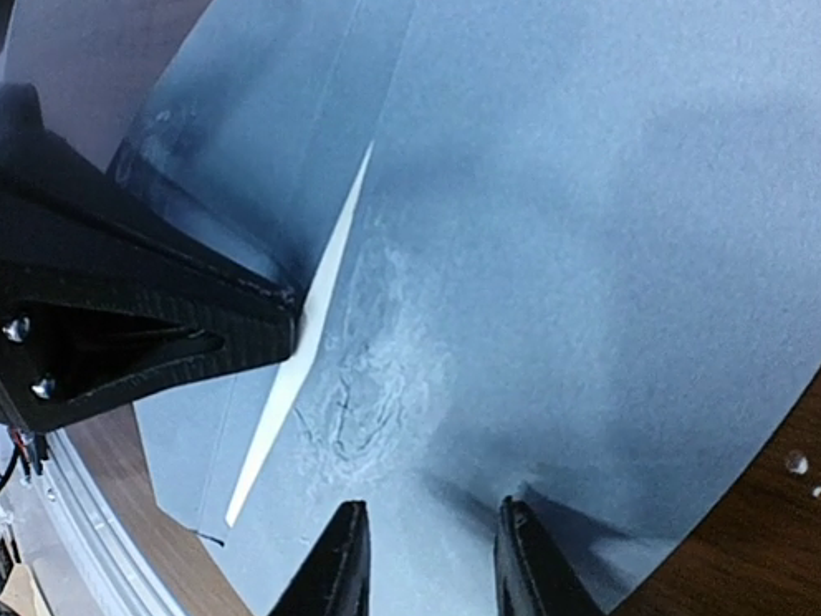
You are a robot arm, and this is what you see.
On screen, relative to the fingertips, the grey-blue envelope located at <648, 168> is higher.
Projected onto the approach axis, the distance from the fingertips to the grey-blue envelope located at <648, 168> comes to 0.013 meters.
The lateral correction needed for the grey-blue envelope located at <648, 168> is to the right.
